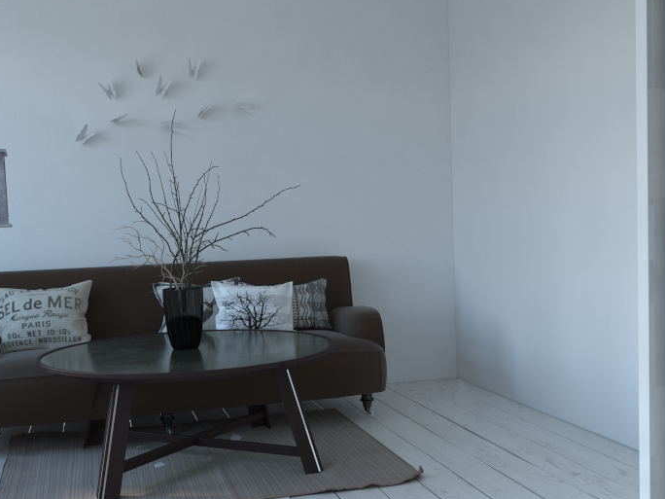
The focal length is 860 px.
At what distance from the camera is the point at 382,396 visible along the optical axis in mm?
5059

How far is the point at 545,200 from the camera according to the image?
4414mm

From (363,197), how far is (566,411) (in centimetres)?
184

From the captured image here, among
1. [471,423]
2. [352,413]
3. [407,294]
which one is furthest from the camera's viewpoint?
[407,294]

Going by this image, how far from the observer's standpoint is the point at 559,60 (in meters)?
4.25

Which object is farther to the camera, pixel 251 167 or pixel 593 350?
pixel 251 167

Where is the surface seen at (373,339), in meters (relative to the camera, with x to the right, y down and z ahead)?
(0.22, 0.48, 4.56)

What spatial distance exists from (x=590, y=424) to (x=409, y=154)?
6.92 ft

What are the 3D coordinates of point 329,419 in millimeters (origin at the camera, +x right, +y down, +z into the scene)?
(-18, 894, 4490)

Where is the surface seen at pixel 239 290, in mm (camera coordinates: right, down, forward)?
(-502, 221, 4640)

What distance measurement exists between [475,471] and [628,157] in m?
1.49

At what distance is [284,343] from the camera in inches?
152

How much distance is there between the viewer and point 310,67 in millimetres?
5265

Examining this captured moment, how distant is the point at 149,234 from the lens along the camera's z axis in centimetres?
502

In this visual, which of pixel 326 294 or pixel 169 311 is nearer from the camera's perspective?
pixel 169 311

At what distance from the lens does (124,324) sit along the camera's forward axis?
470 centimetres

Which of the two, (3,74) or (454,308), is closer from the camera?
(3,74)

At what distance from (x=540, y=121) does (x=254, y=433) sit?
2139 mm

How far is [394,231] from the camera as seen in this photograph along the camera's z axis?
17.8ft

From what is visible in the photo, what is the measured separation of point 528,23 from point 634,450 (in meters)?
2.21

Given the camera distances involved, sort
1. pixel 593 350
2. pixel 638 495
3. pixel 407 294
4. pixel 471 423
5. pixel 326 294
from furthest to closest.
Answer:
1. pixel 407 294
2. pixel 326 294
3. pixel 471 423
4. pixel 593 350
5. pixel 638 495

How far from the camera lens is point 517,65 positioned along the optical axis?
465cm

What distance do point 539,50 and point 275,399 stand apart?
7.22 feet
